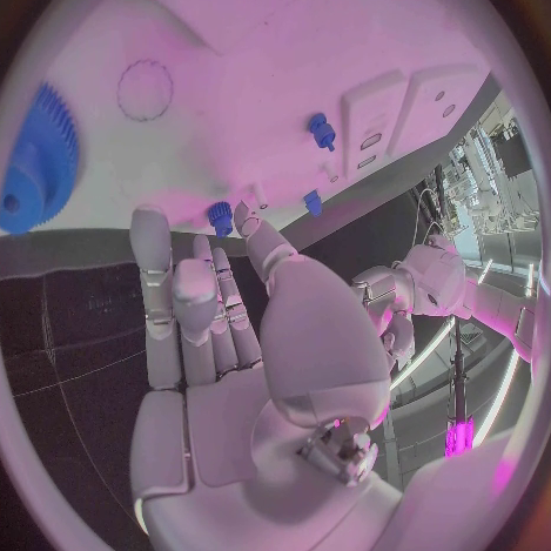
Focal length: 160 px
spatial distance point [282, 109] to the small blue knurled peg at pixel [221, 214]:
84 millimeters
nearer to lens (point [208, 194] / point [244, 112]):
Point [244, 112]
